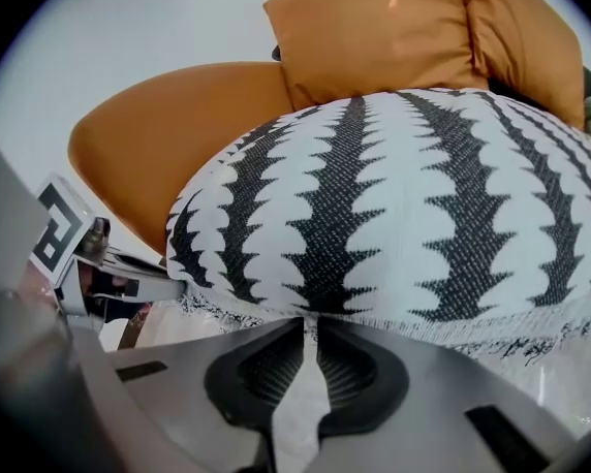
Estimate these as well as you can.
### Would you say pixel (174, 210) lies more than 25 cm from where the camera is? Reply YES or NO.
NO

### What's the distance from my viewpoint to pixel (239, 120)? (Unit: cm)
21.8 cm

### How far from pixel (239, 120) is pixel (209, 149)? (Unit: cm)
8.4 cm

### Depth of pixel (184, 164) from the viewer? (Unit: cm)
16.1 cm

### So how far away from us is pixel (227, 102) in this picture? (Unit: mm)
197 mm

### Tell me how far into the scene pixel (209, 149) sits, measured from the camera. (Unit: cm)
18.5 cm

